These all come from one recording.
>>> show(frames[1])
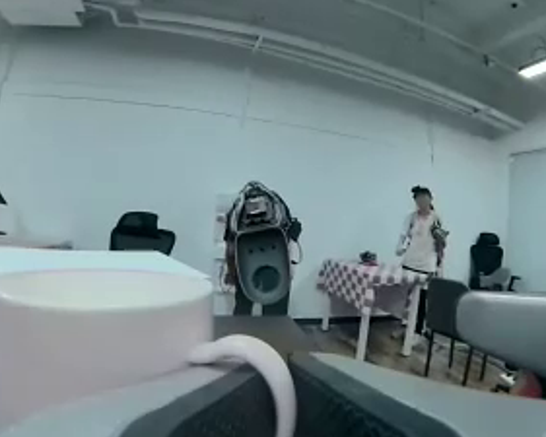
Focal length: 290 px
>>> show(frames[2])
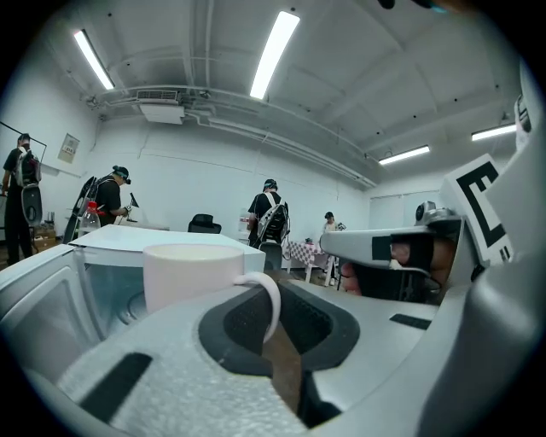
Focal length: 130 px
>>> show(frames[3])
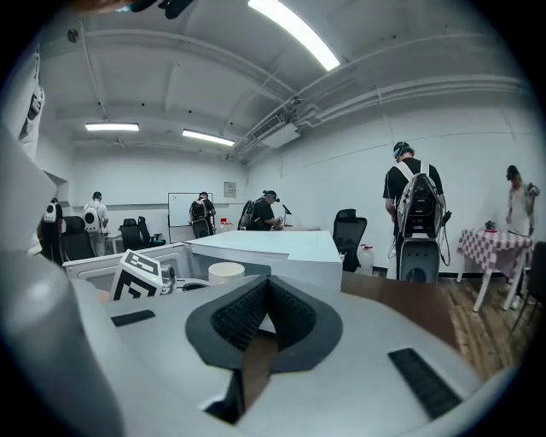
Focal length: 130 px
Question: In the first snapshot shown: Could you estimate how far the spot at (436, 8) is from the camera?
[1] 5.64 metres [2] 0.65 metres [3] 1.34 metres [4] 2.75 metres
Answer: [4]

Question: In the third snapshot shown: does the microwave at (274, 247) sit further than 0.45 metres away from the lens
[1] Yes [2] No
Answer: [2]

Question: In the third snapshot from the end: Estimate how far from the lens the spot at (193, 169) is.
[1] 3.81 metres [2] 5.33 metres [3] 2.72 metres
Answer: [3]

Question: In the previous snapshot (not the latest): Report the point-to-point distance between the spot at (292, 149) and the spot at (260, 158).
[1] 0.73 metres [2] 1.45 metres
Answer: [1]

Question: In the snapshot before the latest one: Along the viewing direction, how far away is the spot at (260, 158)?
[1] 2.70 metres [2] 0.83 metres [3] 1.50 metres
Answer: [1]

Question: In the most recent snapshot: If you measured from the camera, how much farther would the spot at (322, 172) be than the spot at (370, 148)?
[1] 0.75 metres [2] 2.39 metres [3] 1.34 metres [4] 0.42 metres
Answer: [1]

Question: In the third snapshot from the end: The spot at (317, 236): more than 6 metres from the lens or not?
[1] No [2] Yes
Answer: [1]

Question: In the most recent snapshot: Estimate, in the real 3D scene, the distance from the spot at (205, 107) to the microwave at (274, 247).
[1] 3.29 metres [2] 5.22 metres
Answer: [1]

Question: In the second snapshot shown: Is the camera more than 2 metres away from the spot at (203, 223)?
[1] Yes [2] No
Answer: [2]

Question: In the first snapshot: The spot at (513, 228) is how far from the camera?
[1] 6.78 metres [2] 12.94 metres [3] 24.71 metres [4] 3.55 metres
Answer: [4]

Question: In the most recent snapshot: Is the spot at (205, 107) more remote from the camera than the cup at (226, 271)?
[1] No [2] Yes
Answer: [2]

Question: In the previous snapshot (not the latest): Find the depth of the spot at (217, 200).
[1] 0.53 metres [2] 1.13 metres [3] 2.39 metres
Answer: [3]

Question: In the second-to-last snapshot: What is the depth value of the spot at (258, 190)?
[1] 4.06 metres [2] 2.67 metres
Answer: [2]

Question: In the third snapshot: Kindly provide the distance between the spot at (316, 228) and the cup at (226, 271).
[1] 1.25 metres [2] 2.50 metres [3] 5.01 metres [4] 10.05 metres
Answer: [2]

